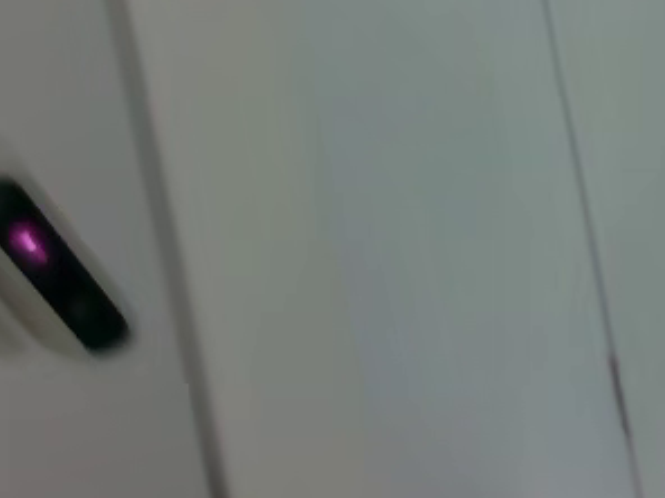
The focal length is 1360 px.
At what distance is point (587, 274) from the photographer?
0.713 m

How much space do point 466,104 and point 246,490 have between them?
69.1 centimetres

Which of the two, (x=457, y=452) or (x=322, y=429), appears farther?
(x=322, y=429)

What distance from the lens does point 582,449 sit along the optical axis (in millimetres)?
759

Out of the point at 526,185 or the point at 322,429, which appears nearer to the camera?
the point at 526,185

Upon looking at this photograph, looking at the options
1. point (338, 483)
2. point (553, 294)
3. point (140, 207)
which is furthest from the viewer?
point (140, 207)

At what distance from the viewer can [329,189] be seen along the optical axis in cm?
100.0

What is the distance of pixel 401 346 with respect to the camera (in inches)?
37.25

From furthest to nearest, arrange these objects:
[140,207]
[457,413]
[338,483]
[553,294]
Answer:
[140,207], [338,483], [457,413], [553,294]

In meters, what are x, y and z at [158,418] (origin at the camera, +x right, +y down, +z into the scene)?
(-0.183, 0.180, 1.489)

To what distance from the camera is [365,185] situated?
94.0 cm

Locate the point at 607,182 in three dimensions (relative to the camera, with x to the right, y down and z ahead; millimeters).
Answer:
(139, -33, 676)

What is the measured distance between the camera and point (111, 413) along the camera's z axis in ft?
4.844

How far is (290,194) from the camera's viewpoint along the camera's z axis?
3.525 feet

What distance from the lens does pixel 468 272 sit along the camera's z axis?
831mm

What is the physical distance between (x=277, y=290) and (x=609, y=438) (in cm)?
47.0

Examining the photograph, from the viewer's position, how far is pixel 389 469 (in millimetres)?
1023

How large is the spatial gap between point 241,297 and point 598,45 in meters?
0.643

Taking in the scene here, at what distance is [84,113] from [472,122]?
71.8cm

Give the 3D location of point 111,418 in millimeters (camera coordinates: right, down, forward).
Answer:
(-230, 178, 1477)

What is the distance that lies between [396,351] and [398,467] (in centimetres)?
10.1

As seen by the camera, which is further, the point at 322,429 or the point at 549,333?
the point at 322,429

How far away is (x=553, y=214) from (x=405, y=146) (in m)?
0.167
